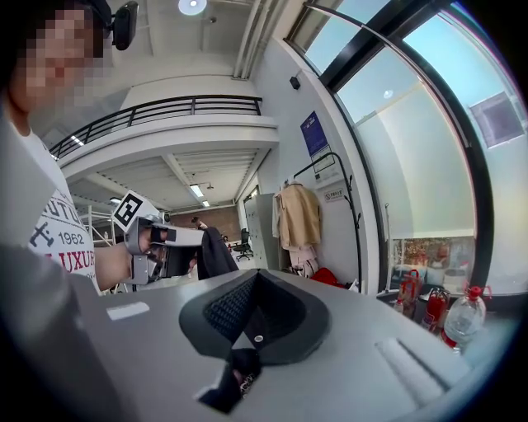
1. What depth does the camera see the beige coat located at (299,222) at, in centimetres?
135.8 centimetres
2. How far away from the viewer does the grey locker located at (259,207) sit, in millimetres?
2298 millimetres
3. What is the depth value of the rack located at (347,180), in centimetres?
82.9 centimetres
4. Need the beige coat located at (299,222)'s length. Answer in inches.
28.8 inches
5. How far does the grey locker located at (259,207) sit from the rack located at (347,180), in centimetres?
164.2 centimetres
